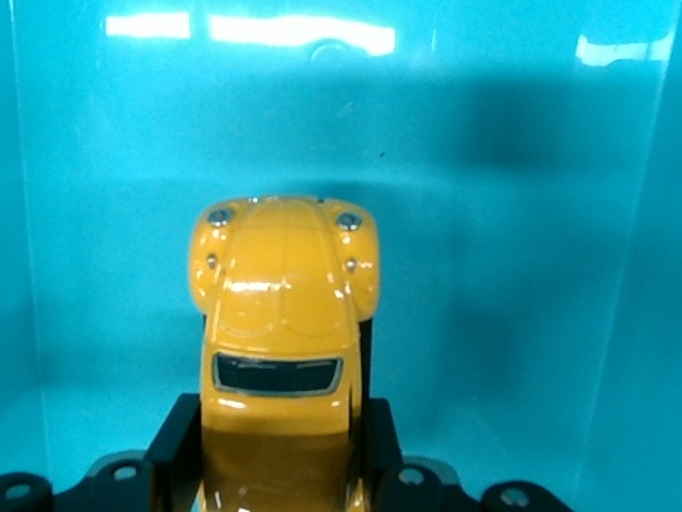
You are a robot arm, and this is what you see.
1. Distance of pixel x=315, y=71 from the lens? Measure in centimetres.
19.3 cm
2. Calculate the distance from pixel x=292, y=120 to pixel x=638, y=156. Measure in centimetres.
11.8 cm
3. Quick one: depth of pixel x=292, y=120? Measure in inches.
7.8 in
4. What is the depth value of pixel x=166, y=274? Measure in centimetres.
21.8 cm
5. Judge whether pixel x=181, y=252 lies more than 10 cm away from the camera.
Yes
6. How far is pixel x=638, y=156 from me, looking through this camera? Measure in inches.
7.7 in
